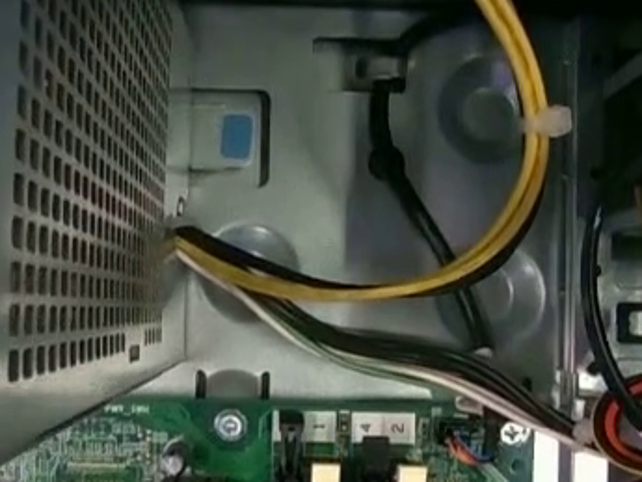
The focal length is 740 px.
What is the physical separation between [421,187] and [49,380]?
0.473 feet

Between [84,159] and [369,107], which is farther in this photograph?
[369,107]

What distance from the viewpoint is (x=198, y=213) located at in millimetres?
203

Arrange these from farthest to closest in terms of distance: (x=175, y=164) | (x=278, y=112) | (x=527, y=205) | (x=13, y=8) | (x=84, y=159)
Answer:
(x=278, y=112) > (x=175, y=164) > (x=527, y=205) > (x=84, y=159) > (x=13, y=8)

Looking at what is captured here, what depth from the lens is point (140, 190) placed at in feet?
0.44

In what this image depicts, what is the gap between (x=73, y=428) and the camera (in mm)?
184

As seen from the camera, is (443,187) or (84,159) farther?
(443,187)

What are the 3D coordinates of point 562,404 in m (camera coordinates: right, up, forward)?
(0.065, -0.044, 0.199)

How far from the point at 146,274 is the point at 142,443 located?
6.6cm

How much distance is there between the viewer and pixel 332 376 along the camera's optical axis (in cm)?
19.9

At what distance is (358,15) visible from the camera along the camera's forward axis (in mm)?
211

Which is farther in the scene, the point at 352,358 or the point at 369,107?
the point at 369,107

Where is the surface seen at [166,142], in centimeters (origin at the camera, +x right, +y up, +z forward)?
(-3.4, 2.2, 16.4)

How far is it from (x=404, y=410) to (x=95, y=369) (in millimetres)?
108

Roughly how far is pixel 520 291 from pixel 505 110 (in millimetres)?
50

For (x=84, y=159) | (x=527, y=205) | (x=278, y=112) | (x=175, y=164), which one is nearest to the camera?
(x=84, y=159)

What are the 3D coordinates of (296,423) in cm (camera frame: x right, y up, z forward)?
(-0.6, -4.6, 18.4)

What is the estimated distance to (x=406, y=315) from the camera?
20.4 centimetres

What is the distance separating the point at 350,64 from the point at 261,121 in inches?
1.17

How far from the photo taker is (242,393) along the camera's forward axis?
195 millimetres

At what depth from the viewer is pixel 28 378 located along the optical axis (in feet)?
0.24

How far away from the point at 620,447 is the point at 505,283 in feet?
0.17

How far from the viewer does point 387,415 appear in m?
0.19
